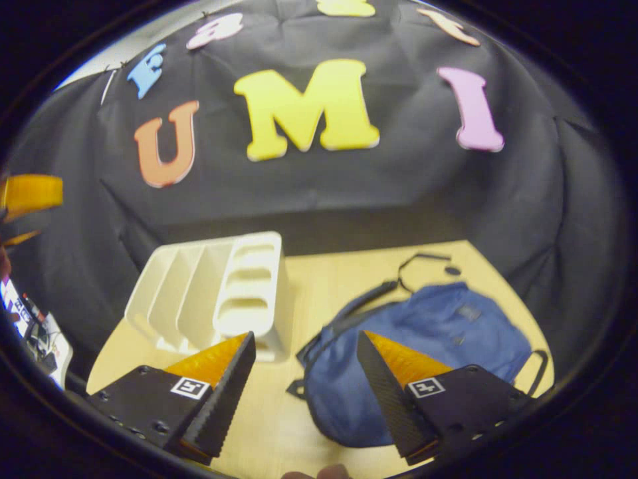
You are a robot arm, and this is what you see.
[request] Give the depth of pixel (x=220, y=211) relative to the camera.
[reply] Along the camera's viewing axis, pixel (x=220, y=211) is 63.6 cm out.
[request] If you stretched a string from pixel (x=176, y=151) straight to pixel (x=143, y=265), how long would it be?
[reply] The Euclidean distance from pixel (x=176, y=151) to pixel (x=143, y=265) measures 44.7 cm.
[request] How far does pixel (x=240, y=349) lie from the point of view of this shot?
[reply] The z-distance from the camera to pixel (x=240, y=349) is 10.3 cm.
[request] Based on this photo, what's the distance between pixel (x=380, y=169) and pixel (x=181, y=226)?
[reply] Pixel (x=380, y=169) and pixel (x=181, y=226) sit about 63.3 cm from each other.
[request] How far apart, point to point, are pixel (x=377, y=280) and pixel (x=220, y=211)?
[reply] Pixel (x=377, y=280) and pixel (x=220, y=211) sit about 51.7 cm from each other.
